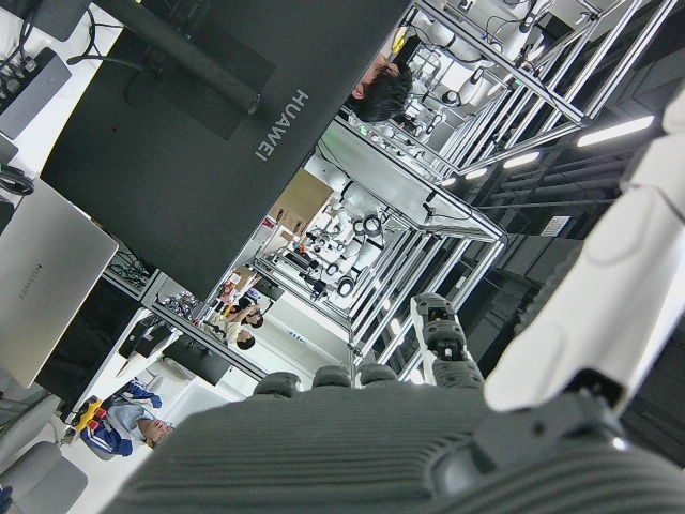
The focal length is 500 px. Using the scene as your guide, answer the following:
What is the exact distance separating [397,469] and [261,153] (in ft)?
2.073

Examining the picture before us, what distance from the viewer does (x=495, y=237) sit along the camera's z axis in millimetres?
2294

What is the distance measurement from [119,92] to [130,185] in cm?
13.4

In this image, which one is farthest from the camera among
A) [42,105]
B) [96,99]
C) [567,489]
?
[42,105]

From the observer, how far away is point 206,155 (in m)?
0.690

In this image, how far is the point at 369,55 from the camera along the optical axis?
656 mm

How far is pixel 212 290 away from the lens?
71.2 cm

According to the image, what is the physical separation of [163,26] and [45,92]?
0.304 meters

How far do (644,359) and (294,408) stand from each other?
0.228 ft

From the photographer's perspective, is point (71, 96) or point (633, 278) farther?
point (71, 96)

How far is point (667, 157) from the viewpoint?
0.313 feet

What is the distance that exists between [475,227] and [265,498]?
2466 mm

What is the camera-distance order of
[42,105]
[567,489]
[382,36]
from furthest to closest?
1. [42,105]
2. [382,36]
3. [567,489]

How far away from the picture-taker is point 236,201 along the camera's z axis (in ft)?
2.265

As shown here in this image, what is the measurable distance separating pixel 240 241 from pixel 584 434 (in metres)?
0.642

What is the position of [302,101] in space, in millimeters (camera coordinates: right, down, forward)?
(-56, -216, 674)

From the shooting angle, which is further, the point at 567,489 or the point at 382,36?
the point at 382,36

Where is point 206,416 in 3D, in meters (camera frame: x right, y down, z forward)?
(-0.030, 0.034, 0.107)

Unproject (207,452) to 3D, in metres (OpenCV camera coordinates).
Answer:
(-0.026, 0.037, 0.095)

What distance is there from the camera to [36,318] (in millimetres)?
893

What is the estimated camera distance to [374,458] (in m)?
0.093

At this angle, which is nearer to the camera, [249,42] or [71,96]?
[249,42]

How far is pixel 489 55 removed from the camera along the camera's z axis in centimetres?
232.1
